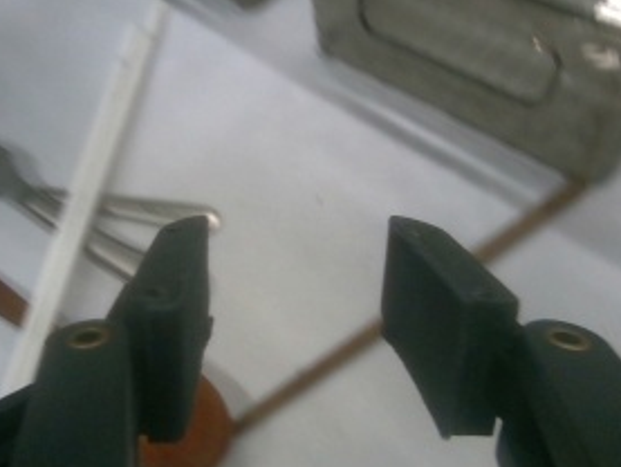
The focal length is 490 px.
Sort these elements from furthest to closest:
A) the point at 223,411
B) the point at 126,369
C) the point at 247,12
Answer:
1. the point at 247,12
2. the point at 223,411
3. the point at 126,369

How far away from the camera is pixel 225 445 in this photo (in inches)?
6.77

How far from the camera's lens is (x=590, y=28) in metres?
0.15

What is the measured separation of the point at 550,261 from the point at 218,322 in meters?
0.14

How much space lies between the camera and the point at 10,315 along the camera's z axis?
0.21 meters

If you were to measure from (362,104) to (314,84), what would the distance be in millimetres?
28

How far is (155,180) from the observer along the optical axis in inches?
9.44

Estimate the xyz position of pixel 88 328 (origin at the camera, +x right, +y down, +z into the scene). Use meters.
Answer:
(-0.032, 0.014, 0.067)

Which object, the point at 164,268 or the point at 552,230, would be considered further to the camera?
the point at 552,230

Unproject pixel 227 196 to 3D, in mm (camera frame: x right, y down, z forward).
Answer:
(-40, -18, 231)

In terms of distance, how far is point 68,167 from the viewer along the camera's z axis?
0.25m

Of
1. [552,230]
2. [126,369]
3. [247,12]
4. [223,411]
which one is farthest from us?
[247,12]

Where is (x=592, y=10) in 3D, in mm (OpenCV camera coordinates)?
(83, -66, 152)

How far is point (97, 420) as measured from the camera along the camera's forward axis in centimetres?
5.2

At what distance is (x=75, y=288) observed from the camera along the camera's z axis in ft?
0.72

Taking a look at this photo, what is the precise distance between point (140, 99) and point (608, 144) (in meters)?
0.22

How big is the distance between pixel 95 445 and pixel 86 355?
1.6 cm

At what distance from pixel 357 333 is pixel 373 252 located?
0.116 feet

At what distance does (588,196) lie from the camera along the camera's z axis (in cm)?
21.2

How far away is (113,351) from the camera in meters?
0.06

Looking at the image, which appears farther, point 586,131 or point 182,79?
point 182,79

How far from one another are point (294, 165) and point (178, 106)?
7.7 centimetres

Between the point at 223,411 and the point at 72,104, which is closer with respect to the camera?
the point at 223,411
